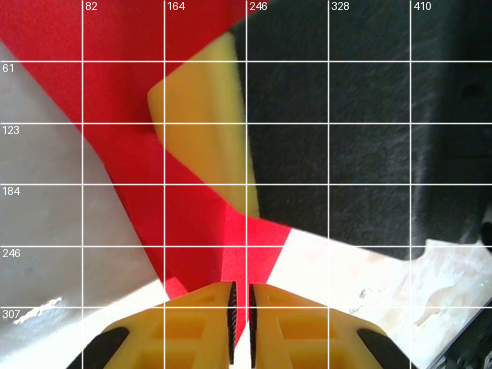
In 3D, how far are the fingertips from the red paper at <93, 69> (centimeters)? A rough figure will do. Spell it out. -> eight centimetres
